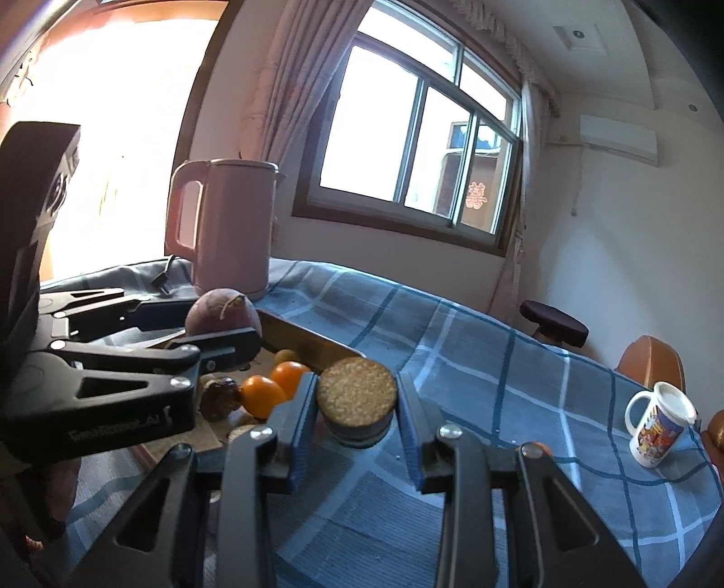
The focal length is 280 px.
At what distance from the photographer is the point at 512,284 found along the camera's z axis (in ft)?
6.99

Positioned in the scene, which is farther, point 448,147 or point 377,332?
point 448,147

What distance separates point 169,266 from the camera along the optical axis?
0.43 meters

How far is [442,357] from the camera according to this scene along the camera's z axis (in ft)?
1.18

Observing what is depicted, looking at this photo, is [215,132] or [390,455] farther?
[215,132]

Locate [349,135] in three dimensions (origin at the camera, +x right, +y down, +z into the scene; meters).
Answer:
(-0.020, -0.881, 1.207)

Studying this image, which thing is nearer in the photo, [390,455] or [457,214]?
[390,455]

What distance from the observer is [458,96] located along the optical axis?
132.1cm

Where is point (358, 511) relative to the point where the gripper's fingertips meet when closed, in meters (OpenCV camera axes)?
(0.002, 0.098, 0.020)

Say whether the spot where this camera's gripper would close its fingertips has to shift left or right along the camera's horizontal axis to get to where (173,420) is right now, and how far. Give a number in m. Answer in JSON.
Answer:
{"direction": "left", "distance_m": 0.061}

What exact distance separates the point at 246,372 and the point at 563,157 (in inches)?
114.68

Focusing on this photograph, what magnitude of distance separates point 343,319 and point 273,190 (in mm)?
240

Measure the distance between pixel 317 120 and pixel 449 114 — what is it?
1023mm

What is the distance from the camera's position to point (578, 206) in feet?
5.59

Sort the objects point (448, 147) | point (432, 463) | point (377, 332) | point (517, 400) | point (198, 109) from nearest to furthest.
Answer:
point (432, 463) < point (517, 400) < point (377, 332) < point (198, 109) < point (448, 147)

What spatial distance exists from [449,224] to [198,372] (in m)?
1.94

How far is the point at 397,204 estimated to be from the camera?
1487 millimetres

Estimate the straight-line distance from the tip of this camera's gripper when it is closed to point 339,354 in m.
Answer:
0.14

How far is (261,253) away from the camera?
0.44 metres

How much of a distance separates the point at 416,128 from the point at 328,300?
1411mm

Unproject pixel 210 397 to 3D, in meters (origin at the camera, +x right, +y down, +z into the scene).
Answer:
(-0.110, 0.067, 0.184)

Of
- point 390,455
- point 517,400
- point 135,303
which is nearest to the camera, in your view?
point 135,303

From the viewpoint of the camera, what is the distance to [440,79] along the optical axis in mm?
1196

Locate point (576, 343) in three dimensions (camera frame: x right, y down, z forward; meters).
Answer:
(1.602, 0.240, 1.507)

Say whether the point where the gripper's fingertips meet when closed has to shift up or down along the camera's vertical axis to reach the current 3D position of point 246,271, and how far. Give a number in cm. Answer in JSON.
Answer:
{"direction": "up", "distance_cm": 9.8}

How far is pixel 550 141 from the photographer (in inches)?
69.20

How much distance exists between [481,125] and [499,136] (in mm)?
297
